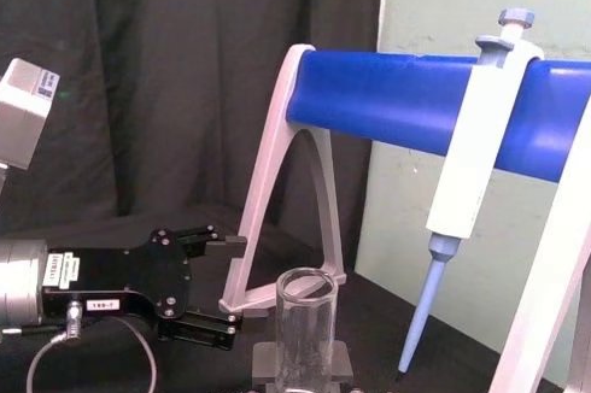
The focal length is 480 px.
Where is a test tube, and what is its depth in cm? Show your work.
Location: (305, 315)
Opposite edges: (277, 360), (331, 361)
Size in the image = √((331 − 277)² + (361 − 360)²) = 54 px
Actual size ≈ 1.6 cm
Distance = focal length × actual size ÷ size in the image = 480 × 1.6 ÷ 54 = 14.2 cm
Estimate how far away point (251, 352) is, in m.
0.455
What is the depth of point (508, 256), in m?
0.758
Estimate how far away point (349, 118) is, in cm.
40.4
